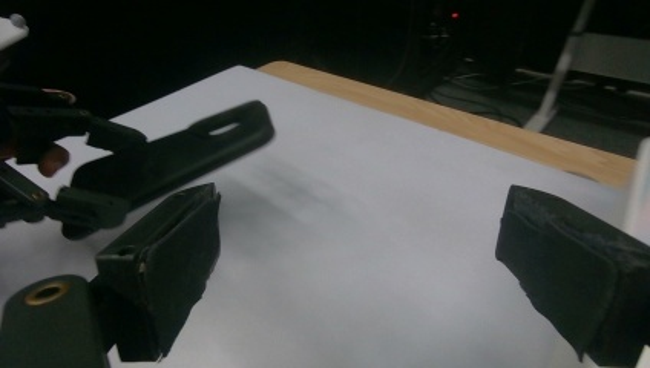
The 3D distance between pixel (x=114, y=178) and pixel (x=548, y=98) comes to 1.72 metres.
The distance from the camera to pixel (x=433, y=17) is 1.69 metres.
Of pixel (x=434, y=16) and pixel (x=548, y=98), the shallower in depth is pixel (x=548, y=98).
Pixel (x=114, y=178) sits 0.25 metres from the camera.
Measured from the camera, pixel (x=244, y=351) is 0.22 metres away.
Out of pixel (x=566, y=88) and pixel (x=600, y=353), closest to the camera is pixel (x=600, y=353).
